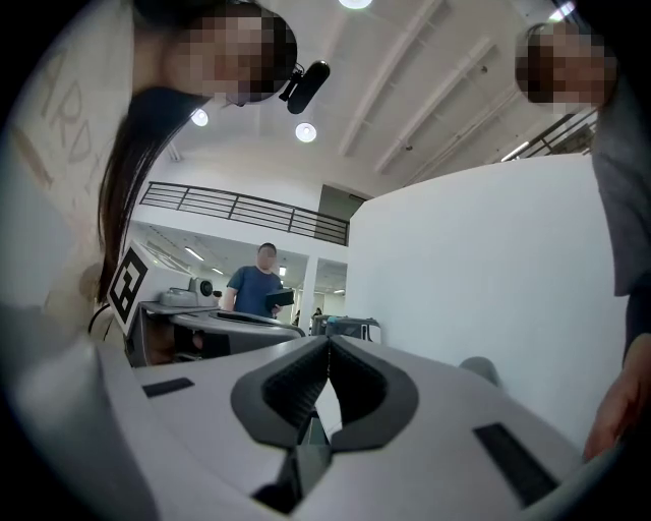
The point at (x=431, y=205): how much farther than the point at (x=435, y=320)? 0.30 m
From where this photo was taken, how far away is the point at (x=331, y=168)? 4.34 m
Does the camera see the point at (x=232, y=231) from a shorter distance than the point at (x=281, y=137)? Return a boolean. true
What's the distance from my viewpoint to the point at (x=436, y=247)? 1.41 m
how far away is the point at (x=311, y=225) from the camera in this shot 3.65 m
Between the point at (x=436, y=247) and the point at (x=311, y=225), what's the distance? 2.80 m
